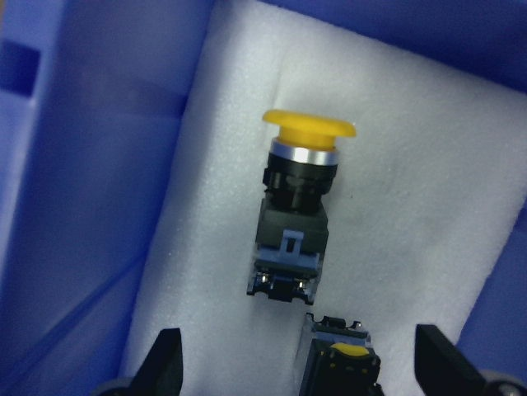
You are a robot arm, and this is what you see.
Input: what's the in-plane offset to the blue bin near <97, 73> from the tool tip's line
Output: Left by 56 millimeters, then up by 96 millimeters
Input: What about the white foam, within 70 millimeters of the jaw tips? Return a boolean.
Output: False
Input: Hey, is the yellow-capped button near <308, 131> within 100 millimeters of your fingertips right now? Return a boolean.
Output: True
Input: From the camera, how far is the blue bin?
Output: 99 millimeters
